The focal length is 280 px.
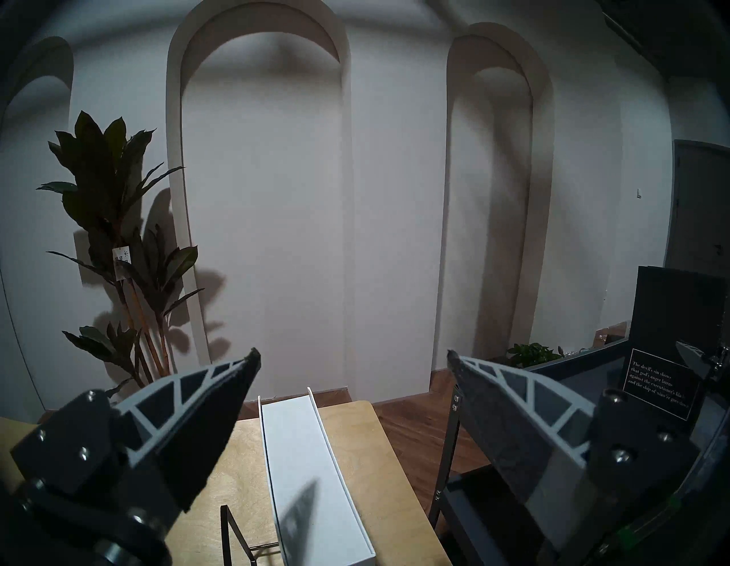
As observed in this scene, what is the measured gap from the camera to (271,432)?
0.21 meters

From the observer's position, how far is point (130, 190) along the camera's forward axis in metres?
1.03

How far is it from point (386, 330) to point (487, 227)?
954mm

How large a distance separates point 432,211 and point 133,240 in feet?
4.59

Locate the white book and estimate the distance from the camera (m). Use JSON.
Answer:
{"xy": [312, 466], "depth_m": 0.179}

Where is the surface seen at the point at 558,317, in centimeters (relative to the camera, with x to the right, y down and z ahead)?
(147.9, 26.9, 188.2)

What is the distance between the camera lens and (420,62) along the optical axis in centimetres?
120.7

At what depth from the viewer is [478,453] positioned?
1.25 meters

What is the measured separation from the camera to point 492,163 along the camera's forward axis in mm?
1650

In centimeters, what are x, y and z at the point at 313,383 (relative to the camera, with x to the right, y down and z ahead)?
(-27.8, 65.3, 173.1)

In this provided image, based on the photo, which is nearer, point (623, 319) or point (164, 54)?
point (164, 54)

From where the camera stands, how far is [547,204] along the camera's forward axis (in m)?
1.62

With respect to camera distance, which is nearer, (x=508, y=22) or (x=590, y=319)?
(x=508, y=22)

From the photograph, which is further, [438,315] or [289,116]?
[438,315]

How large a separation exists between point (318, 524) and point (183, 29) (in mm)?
1657

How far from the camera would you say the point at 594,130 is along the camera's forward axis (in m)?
1.57

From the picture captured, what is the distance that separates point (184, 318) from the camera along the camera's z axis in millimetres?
1244

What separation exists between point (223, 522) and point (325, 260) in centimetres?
136.5
